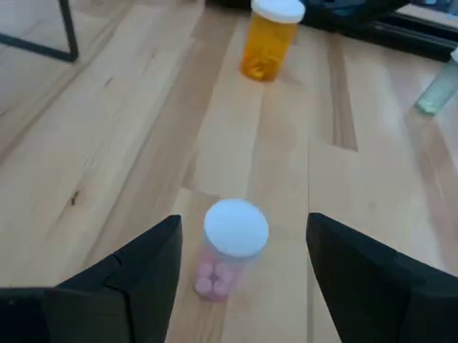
What's the distance to the small upright pink white-capped bottle located at (231,249) from the camera position, in inches? Roughly 4.6 inches.
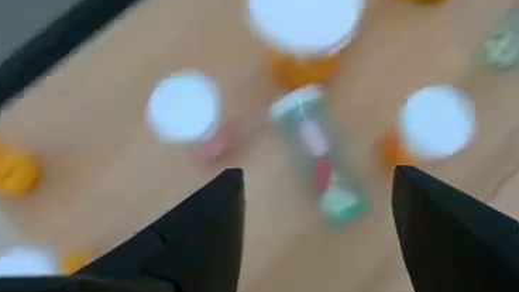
What's the distance to the large white-capped orange bottle located at (306,6) from the camera position, in inches? Roughly 6.8 inches.
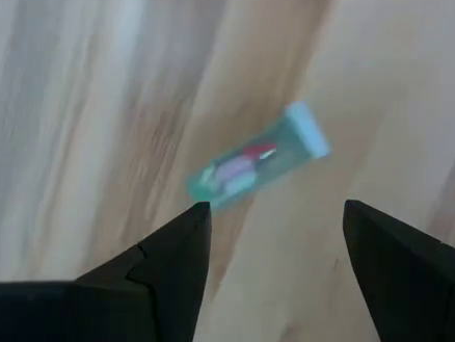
What's the distance to the small pale green medicine bottle from the camera position, in inches? Roughly 6.6 inches.
